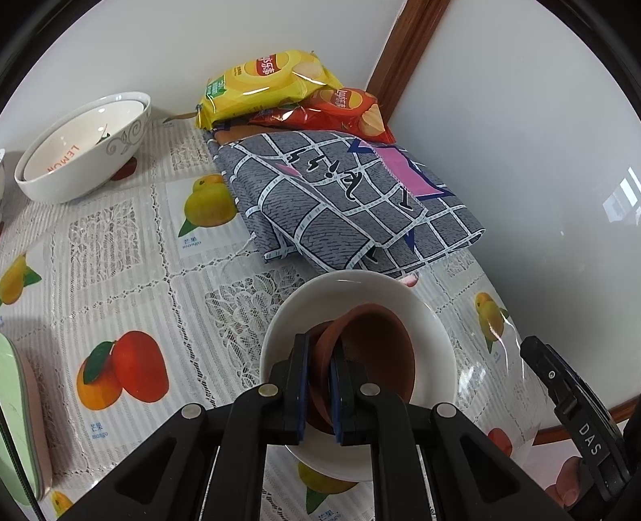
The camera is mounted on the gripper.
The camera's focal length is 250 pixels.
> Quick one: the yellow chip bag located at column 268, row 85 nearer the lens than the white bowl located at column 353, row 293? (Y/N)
N
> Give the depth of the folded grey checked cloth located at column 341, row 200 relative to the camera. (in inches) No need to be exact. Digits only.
9
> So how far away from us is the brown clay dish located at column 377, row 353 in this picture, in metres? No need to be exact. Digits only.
0.13
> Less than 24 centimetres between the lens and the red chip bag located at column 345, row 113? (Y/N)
N
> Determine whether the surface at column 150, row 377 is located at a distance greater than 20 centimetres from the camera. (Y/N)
N
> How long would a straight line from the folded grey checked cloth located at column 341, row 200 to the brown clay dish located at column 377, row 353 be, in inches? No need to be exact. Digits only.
6
